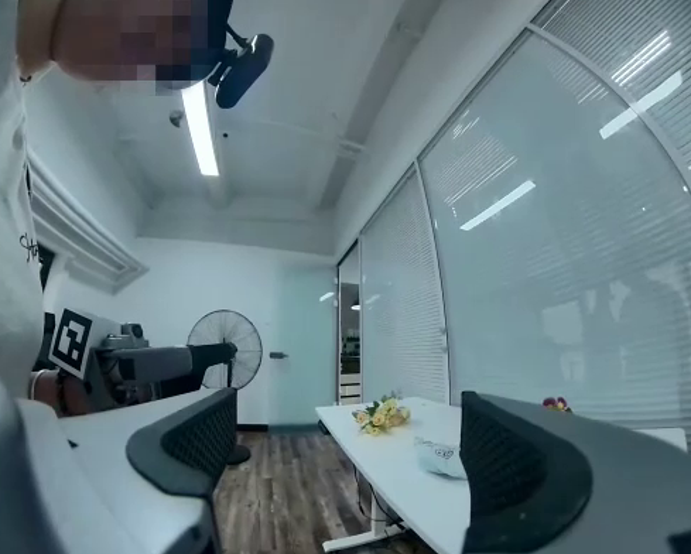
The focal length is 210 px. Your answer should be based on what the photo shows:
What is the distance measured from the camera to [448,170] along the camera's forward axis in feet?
3.655

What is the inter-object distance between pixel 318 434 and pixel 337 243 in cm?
265.9

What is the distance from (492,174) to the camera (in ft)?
2.697

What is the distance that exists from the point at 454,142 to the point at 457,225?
1.700 ft

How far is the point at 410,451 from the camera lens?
47.1cm

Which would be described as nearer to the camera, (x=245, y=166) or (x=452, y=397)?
(x=452, y=397)

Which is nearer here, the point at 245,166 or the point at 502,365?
the point at 502,365

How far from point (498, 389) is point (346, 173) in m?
3.102

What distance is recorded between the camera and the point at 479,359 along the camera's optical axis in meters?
0.808

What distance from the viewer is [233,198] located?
3.147m

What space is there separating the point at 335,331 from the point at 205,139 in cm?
268.3

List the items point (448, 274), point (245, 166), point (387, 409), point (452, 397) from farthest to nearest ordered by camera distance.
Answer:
point (245, 166), point (448, 274), point (452, 397), point (387, 409)

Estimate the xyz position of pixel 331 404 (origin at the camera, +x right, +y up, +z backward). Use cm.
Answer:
(-18.4, -169.2, -255.4)

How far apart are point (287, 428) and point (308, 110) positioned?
12.314ft

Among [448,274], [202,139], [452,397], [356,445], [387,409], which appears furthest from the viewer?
[202,139]

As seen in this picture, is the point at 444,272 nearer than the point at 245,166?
Yes

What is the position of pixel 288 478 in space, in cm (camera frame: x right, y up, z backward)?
(-45.8, -163.5, -129.8)

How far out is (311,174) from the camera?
296.8 centimetres

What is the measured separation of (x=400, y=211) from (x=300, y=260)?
1.869m

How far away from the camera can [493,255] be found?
811 millimetres

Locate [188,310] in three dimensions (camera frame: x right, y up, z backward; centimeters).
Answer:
(-204.5, -41.5, -239.4)

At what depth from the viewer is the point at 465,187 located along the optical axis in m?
0.986

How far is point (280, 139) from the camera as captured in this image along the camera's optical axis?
234.1 centimetres
